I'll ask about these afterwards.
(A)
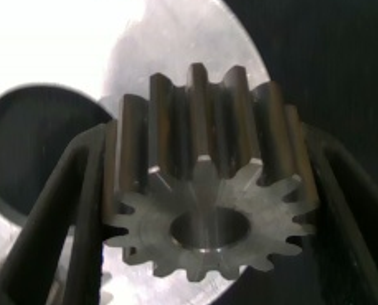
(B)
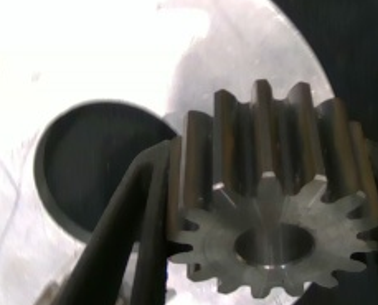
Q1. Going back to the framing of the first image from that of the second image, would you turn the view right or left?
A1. right

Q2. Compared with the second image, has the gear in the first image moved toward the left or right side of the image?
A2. left

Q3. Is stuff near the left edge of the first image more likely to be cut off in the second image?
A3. no

